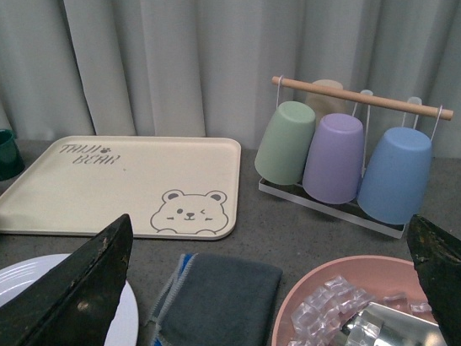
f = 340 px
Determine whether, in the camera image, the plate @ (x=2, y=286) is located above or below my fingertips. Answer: below
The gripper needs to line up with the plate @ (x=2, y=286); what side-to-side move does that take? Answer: 28.8 centimetres left
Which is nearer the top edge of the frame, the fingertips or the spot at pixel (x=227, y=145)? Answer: the spot at pixel (x=227, y=145)
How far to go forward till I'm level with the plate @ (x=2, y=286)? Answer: 18.4 centimetres
